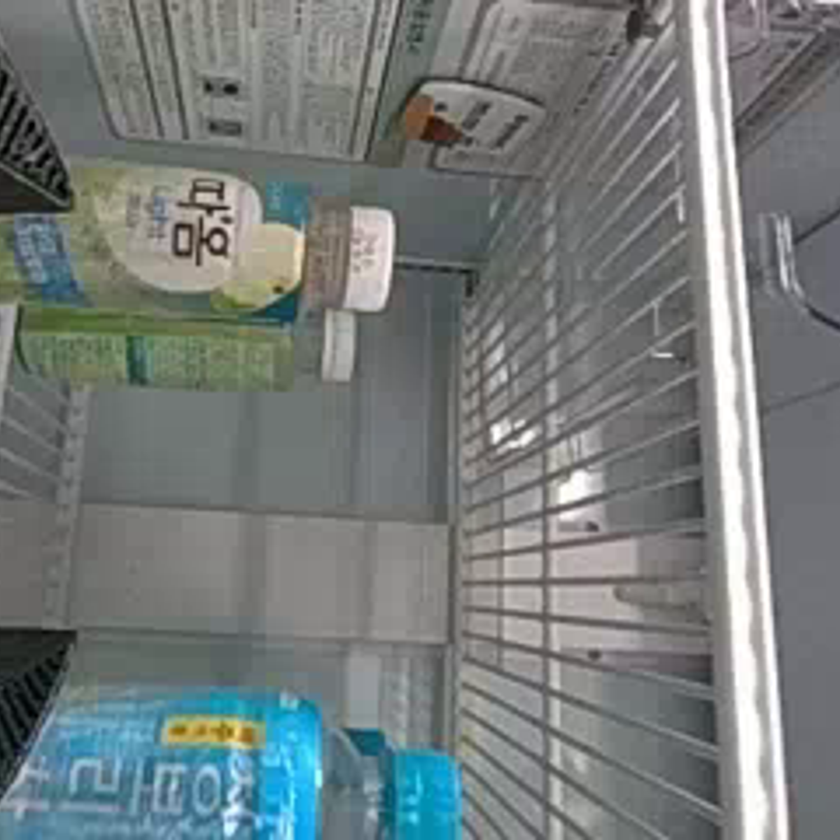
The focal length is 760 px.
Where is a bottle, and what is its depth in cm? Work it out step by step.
Pixel: (180, 243)
Edges: (133, 314), (147, 168)
Size in pixels = √((147 - 133)² + (314 - 168)²) = 147 px
Actual size ≈ 5.3 cm
Depth = focal length × actual size / size in pixels = 760 × 5.3 / 147 = 27.4 cm
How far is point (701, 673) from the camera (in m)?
0.550
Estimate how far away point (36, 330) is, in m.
0.389
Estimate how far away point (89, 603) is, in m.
0.517
